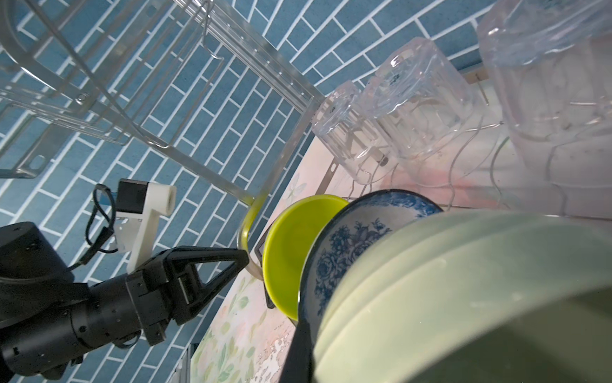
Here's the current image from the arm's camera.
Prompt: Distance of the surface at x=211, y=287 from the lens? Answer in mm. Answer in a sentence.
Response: Along the camera's viewing axis, the surface at x=211, y=287 is 261 mm out.

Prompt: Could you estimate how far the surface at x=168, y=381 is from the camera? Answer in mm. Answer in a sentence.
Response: The estimated depth of the surface at x=168, y=381 from the camera is 664 mm.

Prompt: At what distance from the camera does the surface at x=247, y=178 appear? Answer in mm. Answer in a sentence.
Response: Judging by eye, the surface at x=247, y=178 is 712 mm from the camera.

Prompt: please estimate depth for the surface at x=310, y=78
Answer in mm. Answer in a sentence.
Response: In this image, the depth of the surface at x=310, y=78 is roughly 644 mm.

